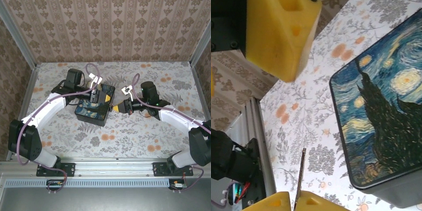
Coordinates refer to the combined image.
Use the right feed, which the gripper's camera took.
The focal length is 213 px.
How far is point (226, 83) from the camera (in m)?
0.710
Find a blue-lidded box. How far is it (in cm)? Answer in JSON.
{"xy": [396, 111], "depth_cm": 20.4}
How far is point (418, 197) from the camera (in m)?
0.212
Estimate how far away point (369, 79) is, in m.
0.251
